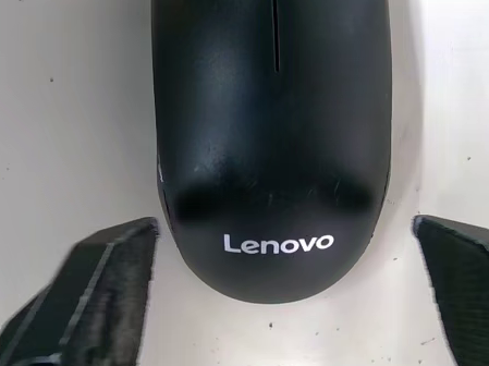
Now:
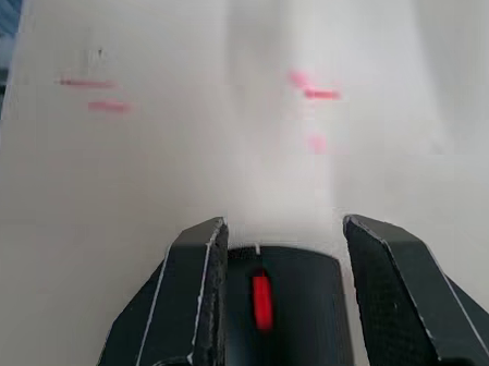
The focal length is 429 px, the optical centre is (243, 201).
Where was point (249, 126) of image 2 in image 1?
out of view
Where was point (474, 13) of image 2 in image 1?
out of view
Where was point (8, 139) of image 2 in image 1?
out of view
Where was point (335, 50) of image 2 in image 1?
out of view
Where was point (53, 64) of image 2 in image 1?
out of view
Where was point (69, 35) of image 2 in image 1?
out of view
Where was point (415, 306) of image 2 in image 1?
on the gripper
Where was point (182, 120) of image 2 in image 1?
out of view
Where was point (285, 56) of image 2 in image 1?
out of view
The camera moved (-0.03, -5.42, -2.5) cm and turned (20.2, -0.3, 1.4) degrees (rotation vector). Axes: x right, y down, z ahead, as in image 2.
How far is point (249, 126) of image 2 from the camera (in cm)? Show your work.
Match in image 1: out of view, so can't triangulate
Depth by eye ≈ 16.8 cm
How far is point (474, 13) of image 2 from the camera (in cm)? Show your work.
Match in image 1: out of view, so can't triangulate
Depth by eye ≈ 18.0 cm
